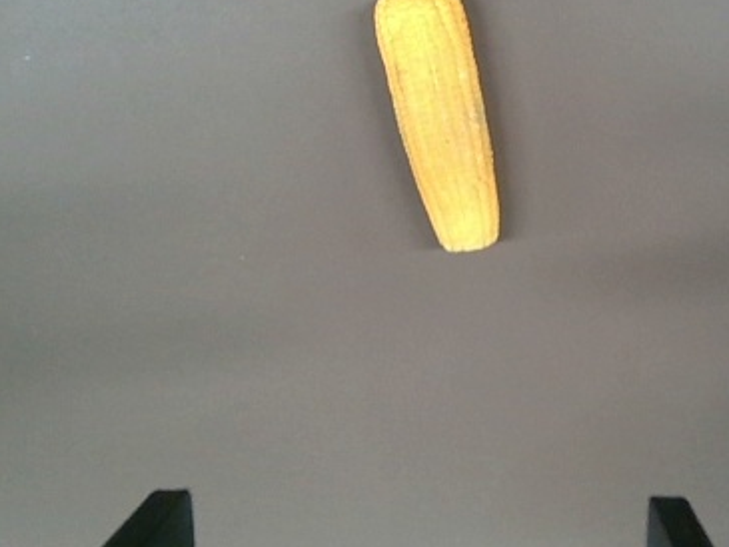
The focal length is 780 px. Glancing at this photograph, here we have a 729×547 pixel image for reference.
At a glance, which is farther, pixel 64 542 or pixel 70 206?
pixel 64 542

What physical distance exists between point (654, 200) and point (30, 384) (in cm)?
43.7

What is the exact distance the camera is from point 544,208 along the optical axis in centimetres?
47.2

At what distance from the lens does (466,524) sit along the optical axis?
1.837 ft

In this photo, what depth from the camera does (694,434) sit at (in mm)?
509

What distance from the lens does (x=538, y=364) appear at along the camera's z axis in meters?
0.509

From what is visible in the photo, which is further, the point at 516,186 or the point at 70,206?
the point at 70,206

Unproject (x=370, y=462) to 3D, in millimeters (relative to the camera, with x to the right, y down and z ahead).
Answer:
(6, 132, 554)

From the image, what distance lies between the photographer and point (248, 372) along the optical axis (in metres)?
0.543

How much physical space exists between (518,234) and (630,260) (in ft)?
0.241

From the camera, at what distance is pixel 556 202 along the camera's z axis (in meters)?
0.469

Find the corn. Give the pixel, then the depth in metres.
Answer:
[438,142], 0.425 metres

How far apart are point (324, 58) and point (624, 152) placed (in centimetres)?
18.9

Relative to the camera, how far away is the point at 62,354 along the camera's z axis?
55.9cm

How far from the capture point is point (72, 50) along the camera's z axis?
19.08 inches

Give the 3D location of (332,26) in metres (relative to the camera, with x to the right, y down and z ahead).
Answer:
(-0.018, -0.145, 0.455)

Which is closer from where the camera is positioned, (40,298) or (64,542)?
(40,298)

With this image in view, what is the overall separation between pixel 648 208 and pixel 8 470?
0.484m
